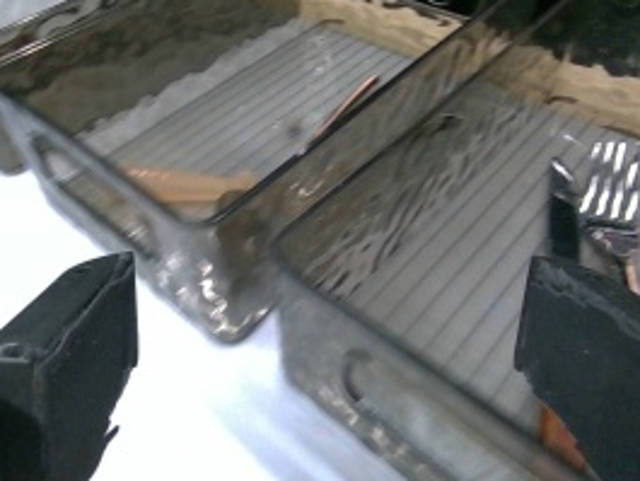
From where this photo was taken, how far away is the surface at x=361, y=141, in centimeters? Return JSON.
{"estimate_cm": 21.4}
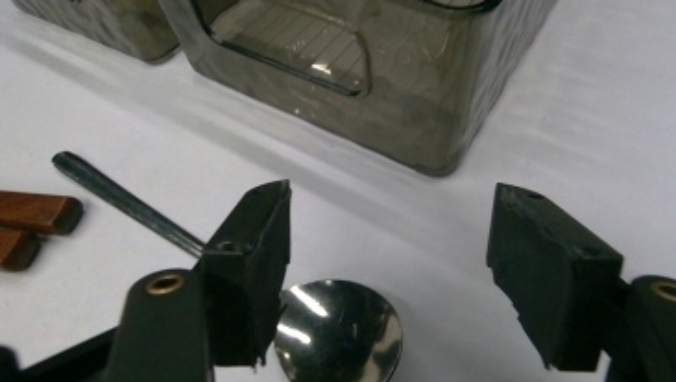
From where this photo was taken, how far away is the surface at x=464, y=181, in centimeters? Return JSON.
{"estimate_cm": 15.8}
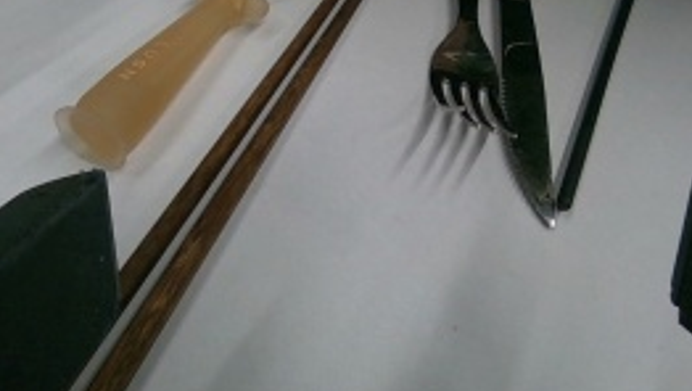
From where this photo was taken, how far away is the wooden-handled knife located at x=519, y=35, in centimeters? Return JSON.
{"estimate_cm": 20.8}
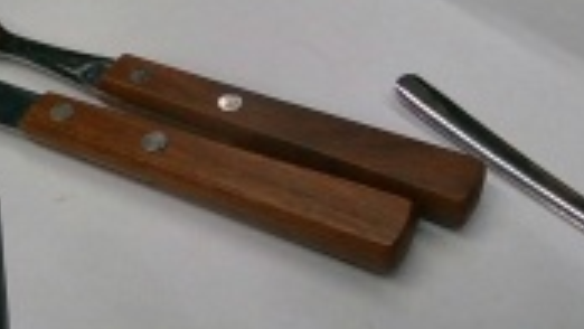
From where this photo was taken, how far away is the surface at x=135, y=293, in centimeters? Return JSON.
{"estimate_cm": 15.3}
